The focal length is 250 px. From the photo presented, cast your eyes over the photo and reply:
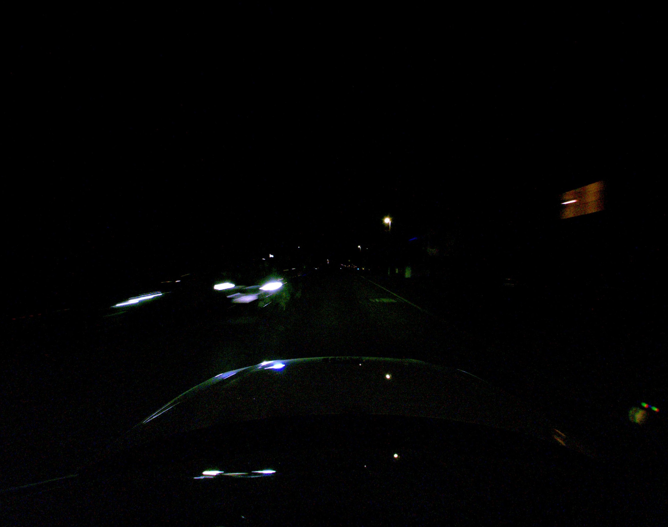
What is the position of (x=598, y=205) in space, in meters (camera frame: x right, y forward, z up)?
(9.88, 9.52, 2.12)

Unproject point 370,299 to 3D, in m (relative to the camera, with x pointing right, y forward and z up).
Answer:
(1.29, 10.25, -1.53)

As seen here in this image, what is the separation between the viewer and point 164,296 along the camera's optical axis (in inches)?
259

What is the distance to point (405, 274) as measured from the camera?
85.8ft

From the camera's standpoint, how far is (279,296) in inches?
304

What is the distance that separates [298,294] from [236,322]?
4455 mm

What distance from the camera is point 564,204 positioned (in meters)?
12.5

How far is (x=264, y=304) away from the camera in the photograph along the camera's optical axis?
7.67 meters

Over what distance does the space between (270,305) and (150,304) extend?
3026 mm

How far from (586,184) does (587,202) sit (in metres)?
0.72

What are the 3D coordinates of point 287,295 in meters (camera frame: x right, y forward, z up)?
(-1.70, 8.37, -1.11)

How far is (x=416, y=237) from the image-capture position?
28.8 m

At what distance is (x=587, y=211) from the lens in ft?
32.5

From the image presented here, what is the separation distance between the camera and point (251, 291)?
7.56 m

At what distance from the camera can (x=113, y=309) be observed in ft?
16.9
